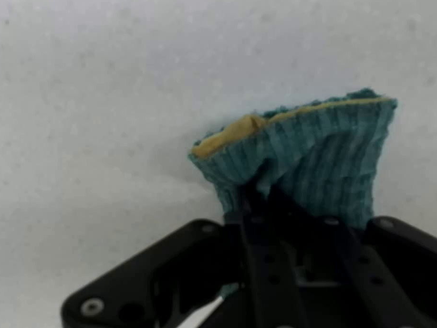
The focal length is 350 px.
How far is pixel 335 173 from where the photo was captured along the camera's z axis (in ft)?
0.483

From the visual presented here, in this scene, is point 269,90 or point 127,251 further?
point 127,251

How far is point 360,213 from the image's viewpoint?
0.154 metres

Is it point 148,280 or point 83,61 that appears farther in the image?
point 83,61

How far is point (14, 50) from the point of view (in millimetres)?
150

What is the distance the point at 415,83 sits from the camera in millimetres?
151

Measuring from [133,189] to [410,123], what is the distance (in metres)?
0.134

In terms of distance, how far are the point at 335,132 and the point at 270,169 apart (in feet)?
0.096

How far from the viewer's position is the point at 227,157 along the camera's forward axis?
0.146 meters

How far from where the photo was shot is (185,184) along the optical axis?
177mm

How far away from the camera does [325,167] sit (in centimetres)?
14.7

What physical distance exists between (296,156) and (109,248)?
12.2 centimetres

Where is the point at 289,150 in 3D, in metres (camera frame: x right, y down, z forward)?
(0.028, -0.005, 0.140)

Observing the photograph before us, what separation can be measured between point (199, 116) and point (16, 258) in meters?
0.147

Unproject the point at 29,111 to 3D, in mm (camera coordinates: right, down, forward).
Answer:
(-90, -25, 163)

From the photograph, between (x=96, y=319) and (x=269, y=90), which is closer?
(x=96, y=319)

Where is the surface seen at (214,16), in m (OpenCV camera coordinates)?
(-0.002, -0.059, 0.142)

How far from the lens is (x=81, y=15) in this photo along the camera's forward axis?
5.63 inches

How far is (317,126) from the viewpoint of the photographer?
0.137 meters

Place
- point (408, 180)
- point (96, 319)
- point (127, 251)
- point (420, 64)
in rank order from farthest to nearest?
point (127, 251), point (408, 180), point (420, 64), point (96, 319)

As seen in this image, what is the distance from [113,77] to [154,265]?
0.091 meters

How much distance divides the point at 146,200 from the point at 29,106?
0.237 feet

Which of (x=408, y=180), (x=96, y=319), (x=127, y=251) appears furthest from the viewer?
(x=127, y=251)
